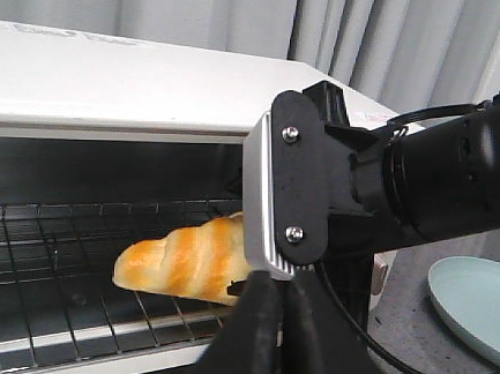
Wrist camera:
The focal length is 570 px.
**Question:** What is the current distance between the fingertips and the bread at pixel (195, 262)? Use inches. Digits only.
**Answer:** 10.6

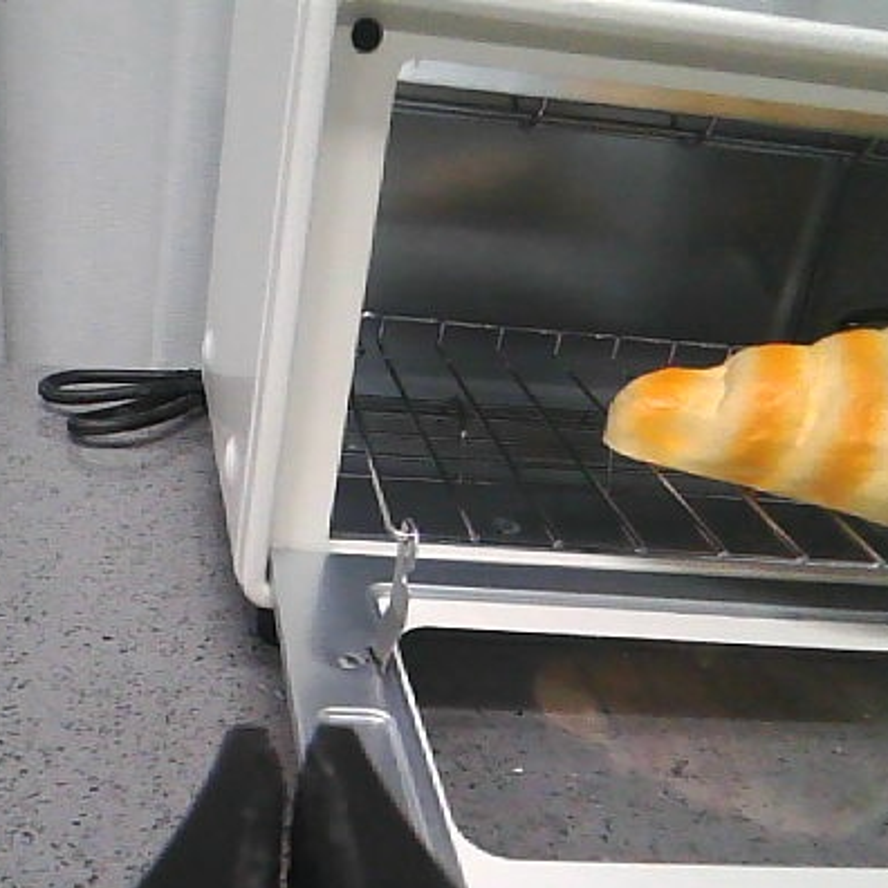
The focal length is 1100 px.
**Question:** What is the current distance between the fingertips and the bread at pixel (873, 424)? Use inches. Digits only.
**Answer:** 10.1

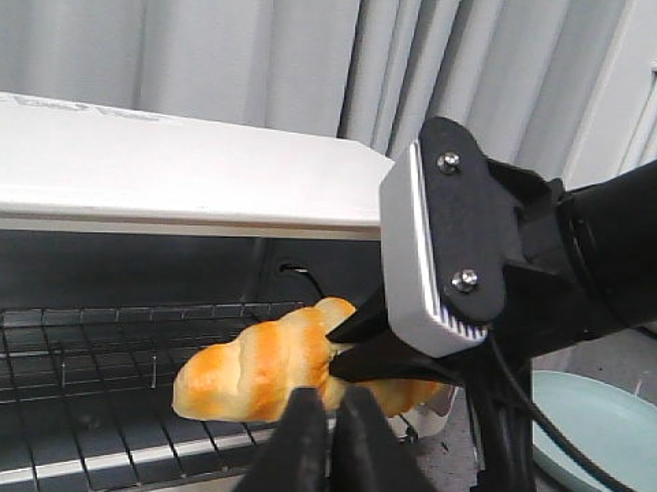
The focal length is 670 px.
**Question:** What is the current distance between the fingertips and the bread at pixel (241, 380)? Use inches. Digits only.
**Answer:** 8.9

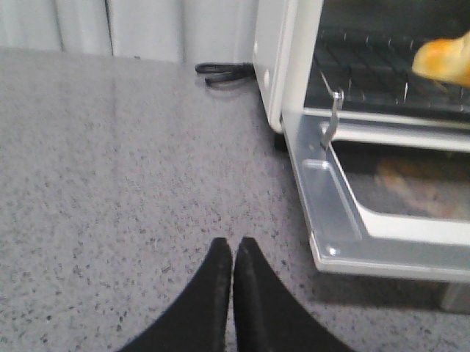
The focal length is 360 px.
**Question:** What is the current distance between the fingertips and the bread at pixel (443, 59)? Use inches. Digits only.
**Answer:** 9.8

